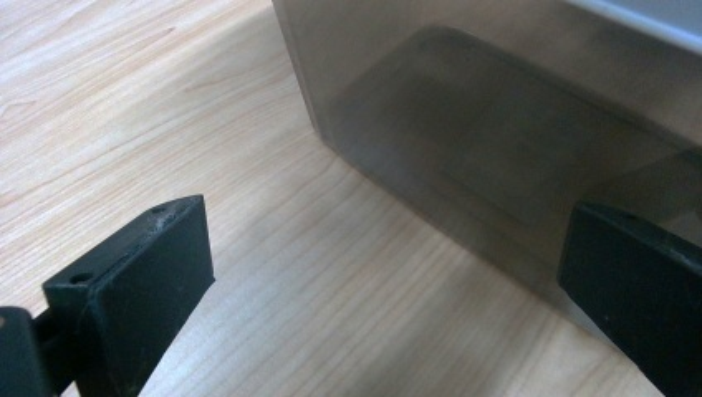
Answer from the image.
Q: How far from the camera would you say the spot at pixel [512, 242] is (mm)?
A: 122
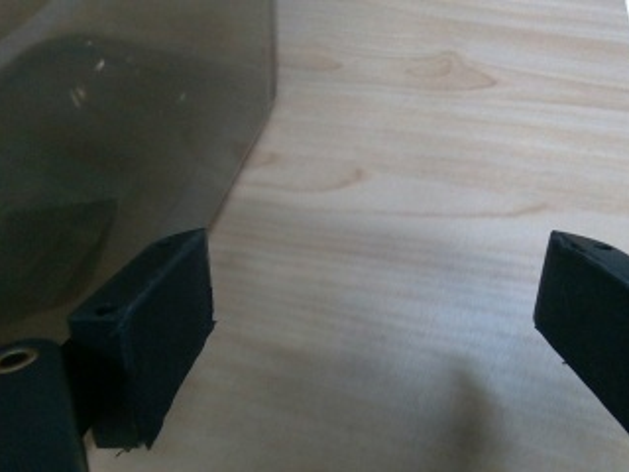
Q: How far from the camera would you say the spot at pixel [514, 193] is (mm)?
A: 148
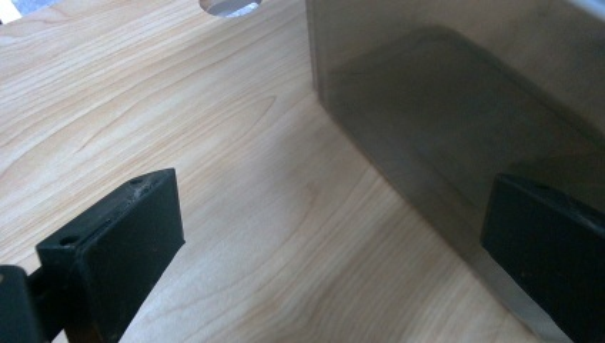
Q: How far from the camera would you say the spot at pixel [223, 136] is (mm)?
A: 180
